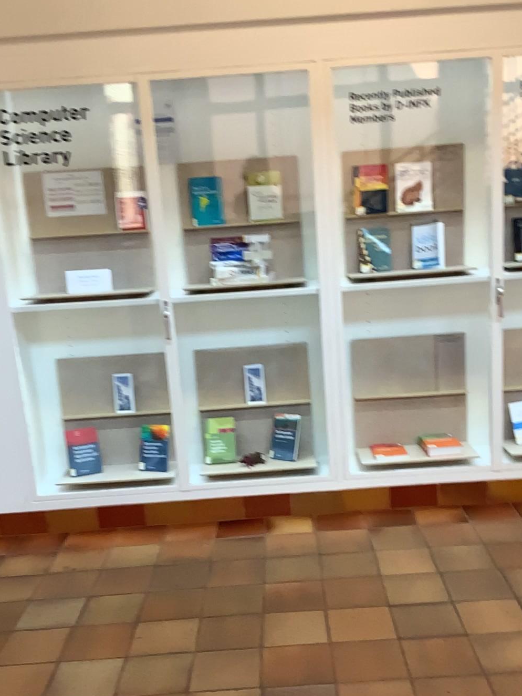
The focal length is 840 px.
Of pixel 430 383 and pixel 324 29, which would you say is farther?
pixel 430 383

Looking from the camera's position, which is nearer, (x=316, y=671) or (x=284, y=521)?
(x=316, y=671)

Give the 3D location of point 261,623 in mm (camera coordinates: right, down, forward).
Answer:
(0, 1055, 3148)

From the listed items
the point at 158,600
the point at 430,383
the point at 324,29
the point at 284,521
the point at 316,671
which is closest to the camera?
the point at 316,671

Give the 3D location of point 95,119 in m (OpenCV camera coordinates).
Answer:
(-0.82, -1.14, 4.28)

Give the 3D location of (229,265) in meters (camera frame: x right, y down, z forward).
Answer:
(-0.15, -0.40, 4.14)

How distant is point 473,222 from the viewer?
4.31 m

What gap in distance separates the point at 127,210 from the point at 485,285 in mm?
1889

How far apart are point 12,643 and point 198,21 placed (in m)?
2.70

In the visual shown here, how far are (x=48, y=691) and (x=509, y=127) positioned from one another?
3.32 metres

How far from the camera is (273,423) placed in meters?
4.48

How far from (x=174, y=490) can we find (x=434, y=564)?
143 cm

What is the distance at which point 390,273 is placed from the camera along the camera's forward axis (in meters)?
4.32

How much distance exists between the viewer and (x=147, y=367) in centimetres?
449

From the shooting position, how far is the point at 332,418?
4166 millimetres

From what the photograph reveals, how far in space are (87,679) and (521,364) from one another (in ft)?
9.03

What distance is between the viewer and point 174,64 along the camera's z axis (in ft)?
12.5

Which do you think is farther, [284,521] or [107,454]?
[107,454]

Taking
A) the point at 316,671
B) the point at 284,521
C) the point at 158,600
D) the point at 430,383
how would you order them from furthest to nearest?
the point at 430,383 → the point at 284,521 → the point at 158,600 → the point at 316,671

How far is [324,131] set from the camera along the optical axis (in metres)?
3.92

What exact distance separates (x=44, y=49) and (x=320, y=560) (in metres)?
2.58

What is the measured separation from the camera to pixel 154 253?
14.1 feet

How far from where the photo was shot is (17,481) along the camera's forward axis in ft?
13.8
